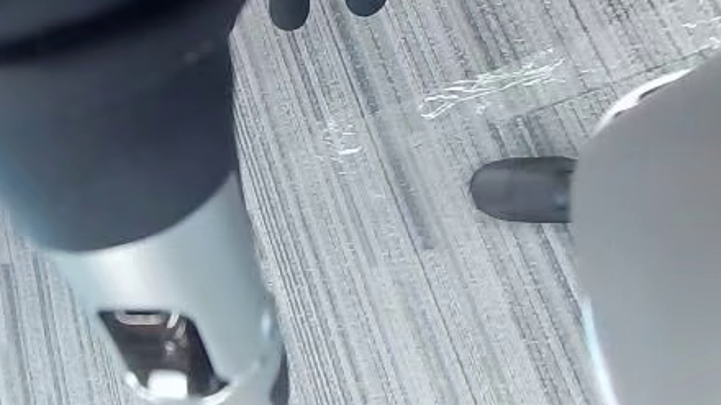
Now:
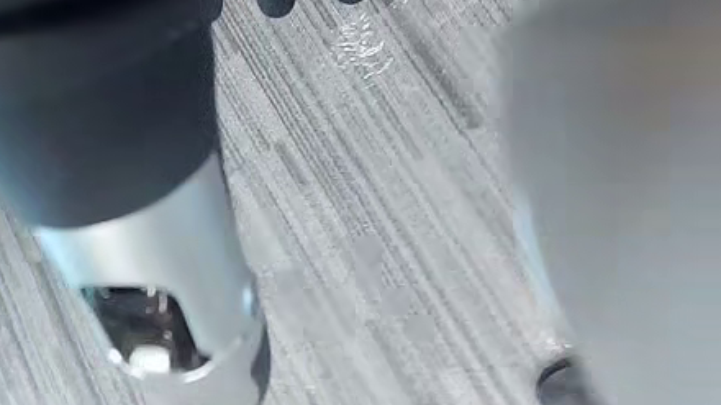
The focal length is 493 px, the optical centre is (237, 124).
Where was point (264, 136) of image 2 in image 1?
hidden
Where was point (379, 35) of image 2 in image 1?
[359, 138]
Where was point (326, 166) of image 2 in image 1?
[286, 247]
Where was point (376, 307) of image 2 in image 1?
[302, 393]
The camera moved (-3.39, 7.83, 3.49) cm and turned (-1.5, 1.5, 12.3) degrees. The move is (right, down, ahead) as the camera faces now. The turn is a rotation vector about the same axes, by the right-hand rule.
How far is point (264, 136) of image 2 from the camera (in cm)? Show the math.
Same point in image 1: hidden, so can't triangulate
Depth by eye ~ 67.5 cm
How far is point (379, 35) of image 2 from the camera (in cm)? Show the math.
Same point in image 1: (359, 138)
Lens distortion: small
Corrected for the turn = (359, 138) rotated by (1.5, -1.5, -12.3) degrees = (344, 100)
Shift in y = 100 - 35 = 65 px
Pixels from centre = 100 - 124 = -24 px
Depth = (focal length * move down - pixels from centre * move ahead) / shift = (493 * 7.83 - (-24) * 3.49) / 65 = (3860.19 - (-83.76)) / 65 = 3943.95 / 65 = 60.7 cm
